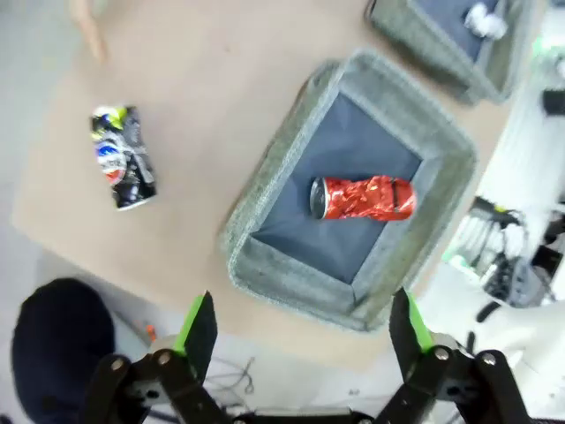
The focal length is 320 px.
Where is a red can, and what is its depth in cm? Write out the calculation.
Location: (363, 197)
Opposite edges: (310, 198), (415, 198)
Size in the image = 415 - 310 = 105 px
Real size ≈ 13.2 cm
Depth = focal length · real size / size in the image = 320 · 13.2 / 105 = 40.2 cm
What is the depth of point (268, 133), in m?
0.367
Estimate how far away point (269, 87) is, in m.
0.354
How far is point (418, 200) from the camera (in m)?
0.422
